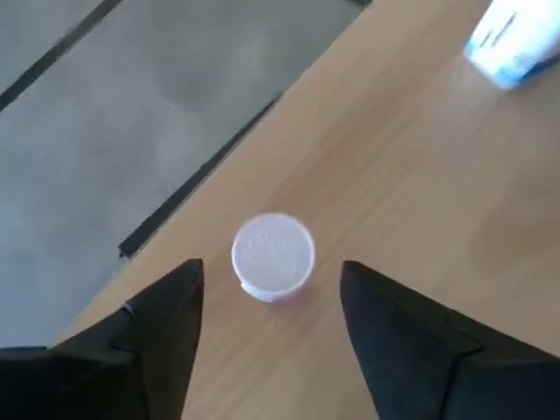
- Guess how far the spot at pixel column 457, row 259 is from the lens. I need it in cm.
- 17.6 cm.
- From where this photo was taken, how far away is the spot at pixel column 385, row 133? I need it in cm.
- 19.6 cm.
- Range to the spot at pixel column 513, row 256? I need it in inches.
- 6.9 in.
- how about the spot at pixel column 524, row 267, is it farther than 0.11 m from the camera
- Yes.
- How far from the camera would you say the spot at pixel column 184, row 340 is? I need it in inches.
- 3.2 in.
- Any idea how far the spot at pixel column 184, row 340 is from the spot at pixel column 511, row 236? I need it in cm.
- 15.9 cm.
